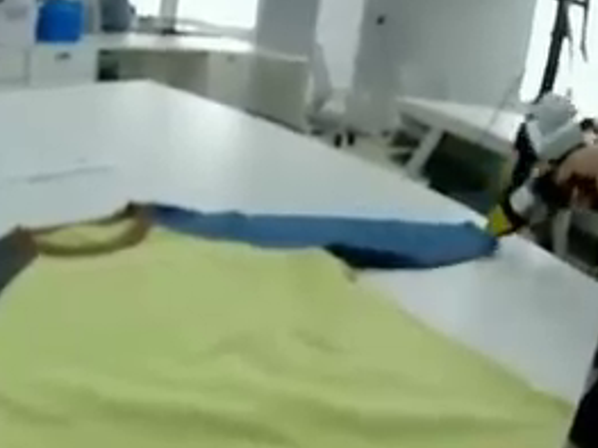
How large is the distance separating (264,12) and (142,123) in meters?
3.851

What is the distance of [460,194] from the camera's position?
2495mm

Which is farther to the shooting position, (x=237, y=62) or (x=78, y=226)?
(x=237, y=62)

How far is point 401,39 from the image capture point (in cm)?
447.7

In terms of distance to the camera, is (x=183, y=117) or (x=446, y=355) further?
(x=183, y=117)

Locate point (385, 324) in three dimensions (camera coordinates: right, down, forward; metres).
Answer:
(0.071, 0.077, 0.377)

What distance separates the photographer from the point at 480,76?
13.569 feet

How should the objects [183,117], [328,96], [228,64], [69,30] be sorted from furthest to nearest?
[328,96] > [228,64] > [69,30] > [183,117]

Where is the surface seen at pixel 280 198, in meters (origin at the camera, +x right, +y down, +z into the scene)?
(-0.022, -0.030, 0.589)

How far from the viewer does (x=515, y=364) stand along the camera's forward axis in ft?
1.218

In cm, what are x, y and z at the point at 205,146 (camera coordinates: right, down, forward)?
(-14.1, -12.1, 73.3)

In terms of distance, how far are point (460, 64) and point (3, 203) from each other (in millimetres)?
4469

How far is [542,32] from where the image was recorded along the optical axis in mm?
3738

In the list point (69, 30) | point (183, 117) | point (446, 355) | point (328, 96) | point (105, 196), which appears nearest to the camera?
point (446, 355)

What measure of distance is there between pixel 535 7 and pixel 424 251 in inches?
170.29

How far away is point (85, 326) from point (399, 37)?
476.7 cm

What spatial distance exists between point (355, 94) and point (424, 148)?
2.205 metres

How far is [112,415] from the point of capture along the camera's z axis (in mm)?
228

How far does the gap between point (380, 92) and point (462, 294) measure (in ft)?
14.486

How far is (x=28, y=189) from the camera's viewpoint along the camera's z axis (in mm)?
472

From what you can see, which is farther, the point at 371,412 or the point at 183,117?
the point at 183,117

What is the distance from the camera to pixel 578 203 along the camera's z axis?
47.6 cm

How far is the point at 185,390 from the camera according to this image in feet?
0.849
